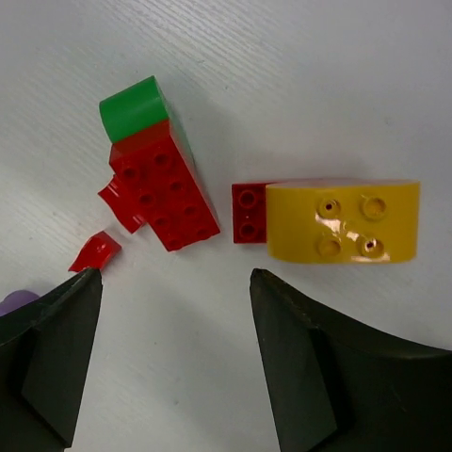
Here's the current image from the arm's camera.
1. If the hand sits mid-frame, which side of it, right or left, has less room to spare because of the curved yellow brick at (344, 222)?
right
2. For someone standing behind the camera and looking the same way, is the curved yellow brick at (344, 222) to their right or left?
right
